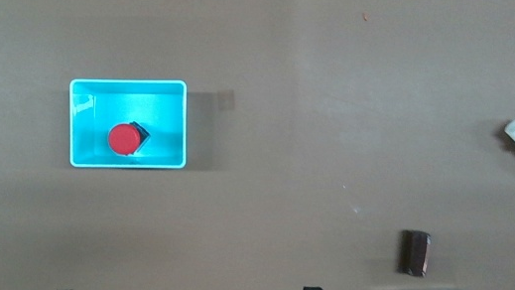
Would you say the red button at (125,138) is wider than 0.09 m? Return a boolean. Answer: false
what depth is the red button at (125,138) at
Measure in m. Number only. Answer: 0.468
